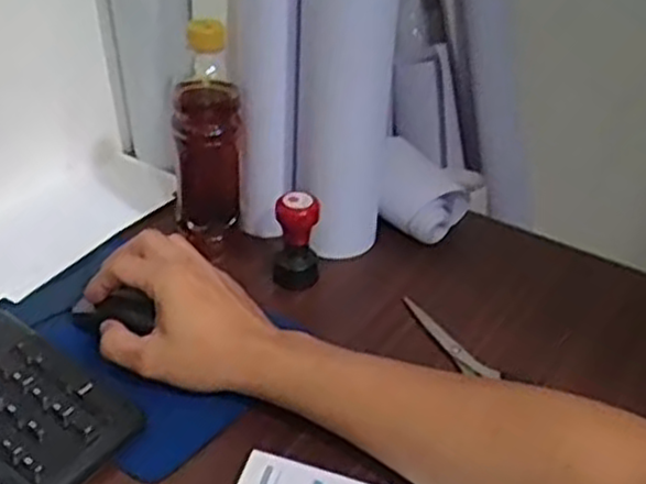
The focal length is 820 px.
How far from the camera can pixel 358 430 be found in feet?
1.651

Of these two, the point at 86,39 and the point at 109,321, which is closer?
the point at 109,321

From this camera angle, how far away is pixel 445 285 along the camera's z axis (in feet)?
2.335

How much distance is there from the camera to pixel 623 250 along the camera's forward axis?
116.4 cm

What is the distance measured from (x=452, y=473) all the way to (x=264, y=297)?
25.2 centimetres

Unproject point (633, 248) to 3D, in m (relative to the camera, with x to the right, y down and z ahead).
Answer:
(0.427, 0.008, 1.146)

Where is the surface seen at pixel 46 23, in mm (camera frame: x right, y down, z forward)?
(-247, -195, 727)

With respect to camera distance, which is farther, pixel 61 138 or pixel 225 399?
pixel 61 138

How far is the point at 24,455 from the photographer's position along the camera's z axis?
48.4cm

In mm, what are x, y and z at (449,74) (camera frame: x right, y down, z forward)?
(146, -193, 951)

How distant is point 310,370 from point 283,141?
0.768ft

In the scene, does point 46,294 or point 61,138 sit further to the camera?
point 61,138

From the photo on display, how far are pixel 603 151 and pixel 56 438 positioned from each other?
65.1 cm

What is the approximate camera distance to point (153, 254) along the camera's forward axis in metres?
0.574

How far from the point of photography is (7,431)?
49.5 centimetres

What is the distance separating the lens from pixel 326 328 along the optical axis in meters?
0.672

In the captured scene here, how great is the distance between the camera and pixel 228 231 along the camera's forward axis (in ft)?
2.284

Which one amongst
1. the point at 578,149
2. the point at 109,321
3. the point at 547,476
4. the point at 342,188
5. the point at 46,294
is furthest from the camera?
the point at 578,149

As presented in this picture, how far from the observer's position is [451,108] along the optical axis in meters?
0.922

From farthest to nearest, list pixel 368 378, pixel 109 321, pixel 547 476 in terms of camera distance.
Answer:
pixel 109 321
pixel 368 378
pixel 547 476

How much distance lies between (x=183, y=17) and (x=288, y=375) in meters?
0.342

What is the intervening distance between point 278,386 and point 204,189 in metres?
0.209

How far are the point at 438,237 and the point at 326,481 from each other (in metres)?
0.281
